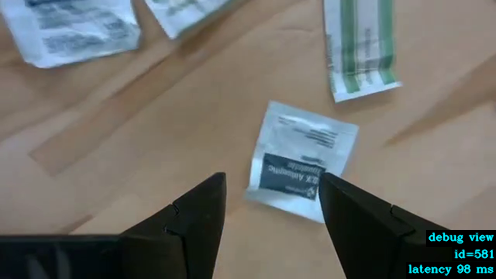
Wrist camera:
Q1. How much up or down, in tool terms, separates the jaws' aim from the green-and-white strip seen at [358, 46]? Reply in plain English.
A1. 57 mm up relative to the gripper axis.

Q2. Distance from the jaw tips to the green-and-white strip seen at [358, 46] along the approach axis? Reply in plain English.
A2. 34 mm forward.

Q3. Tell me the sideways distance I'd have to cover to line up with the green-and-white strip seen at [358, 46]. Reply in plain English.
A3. It comes to 43 mm to the right.

